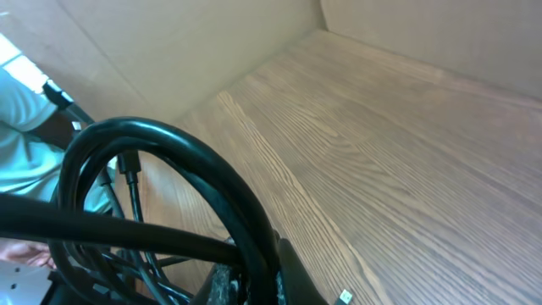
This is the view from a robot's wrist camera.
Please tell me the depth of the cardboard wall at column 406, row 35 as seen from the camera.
0.600 meters
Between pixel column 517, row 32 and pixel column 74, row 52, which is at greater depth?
Pixel column 74, row 52
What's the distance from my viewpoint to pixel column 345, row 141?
0.538 meters
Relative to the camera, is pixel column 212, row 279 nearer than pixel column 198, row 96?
Yes
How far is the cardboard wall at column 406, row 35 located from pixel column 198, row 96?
0.615 meters
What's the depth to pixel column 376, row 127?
0.528 meters
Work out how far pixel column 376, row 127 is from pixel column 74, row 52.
0.763 meters
